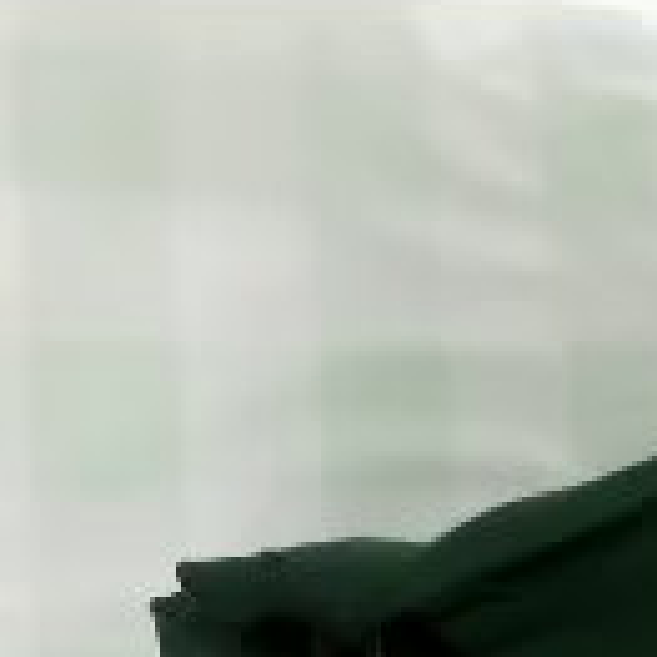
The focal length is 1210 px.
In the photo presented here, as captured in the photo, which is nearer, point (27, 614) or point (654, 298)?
point (27, 614)

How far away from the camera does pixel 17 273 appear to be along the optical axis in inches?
12.22

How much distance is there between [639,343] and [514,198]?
58 millimetres

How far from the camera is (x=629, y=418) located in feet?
1.16

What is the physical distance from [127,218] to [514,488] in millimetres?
129

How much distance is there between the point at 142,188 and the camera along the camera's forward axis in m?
0.33

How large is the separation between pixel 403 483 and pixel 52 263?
0.358ft

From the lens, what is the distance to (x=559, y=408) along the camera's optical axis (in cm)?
34.7

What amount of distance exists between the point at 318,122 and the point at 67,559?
0.14m

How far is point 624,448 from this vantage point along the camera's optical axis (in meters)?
0.35

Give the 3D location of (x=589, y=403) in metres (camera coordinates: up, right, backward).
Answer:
(-0.022, 0.076, -0.350)

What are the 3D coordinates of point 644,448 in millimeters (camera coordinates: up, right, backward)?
(-35, 93, -351)

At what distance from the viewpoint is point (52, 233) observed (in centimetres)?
31.6

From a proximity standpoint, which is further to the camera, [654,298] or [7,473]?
[654,298]

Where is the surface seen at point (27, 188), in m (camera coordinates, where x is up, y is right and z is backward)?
(0.036, -0.077, -0.316)

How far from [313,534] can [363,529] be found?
14 mm

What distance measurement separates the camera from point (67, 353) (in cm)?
30.9

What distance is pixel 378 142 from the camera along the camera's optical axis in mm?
350

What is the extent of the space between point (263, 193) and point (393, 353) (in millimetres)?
57

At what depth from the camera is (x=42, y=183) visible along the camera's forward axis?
12.52 inches
